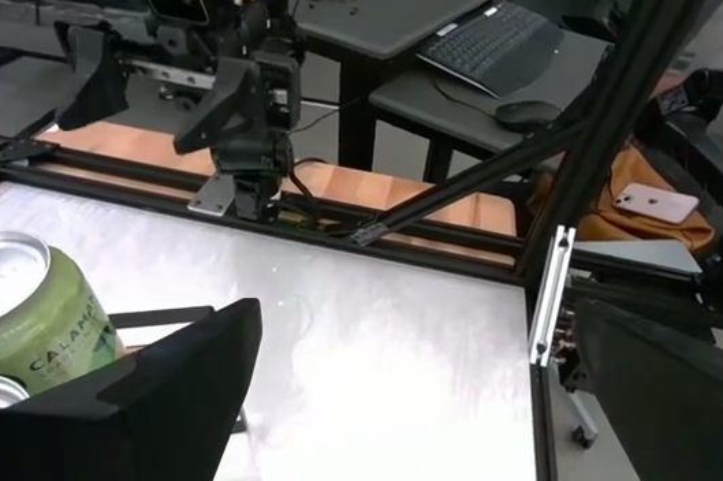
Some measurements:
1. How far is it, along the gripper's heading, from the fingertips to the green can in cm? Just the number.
4.8
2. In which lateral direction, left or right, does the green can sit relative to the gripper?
left
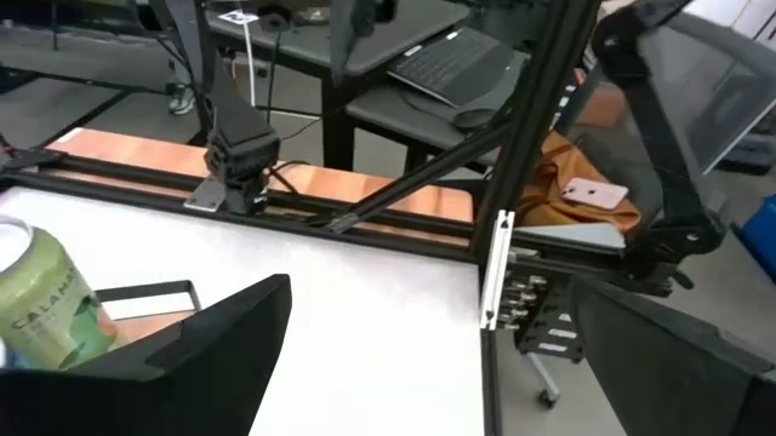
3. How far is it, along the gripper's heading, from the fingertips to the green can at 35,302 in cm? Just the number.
6.5
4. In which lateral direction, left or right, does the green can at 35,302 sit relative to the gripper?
left
